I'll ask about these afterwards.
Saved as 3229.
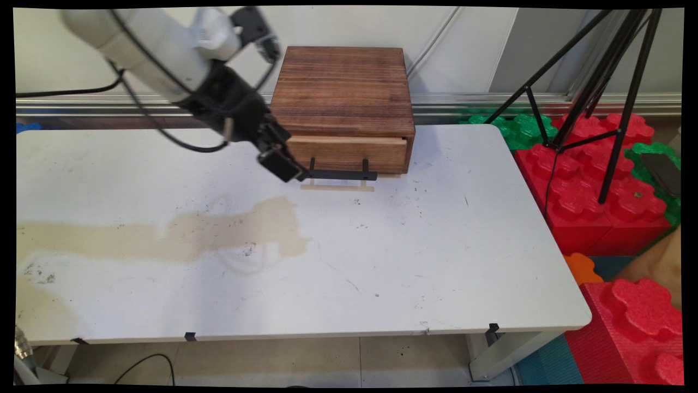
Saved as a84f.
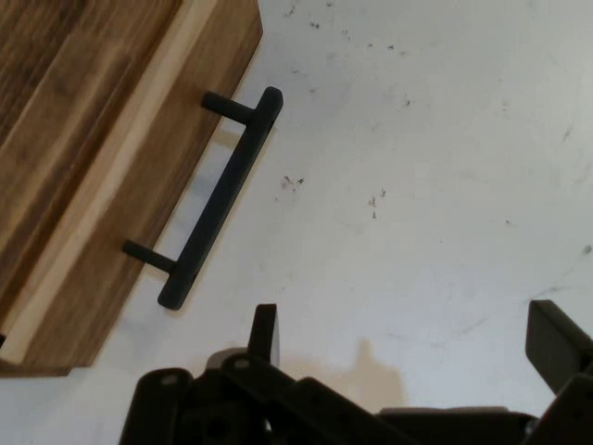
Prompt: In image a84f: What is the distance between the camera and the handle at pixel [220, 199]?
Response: 40.5 cm.

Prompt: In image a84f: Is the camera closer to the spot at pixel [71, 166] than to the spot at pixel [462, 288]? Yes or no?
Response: Yes.

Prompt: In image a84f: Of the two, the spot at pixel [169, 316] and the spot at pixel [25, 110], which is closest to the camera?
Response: The spot at pixel [25, 110].

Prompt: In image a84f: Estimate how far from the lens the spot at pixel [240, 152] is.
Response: 41.2 cm.

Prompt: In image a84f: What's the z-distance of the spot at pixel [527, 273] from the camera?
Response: 44.3 cm.

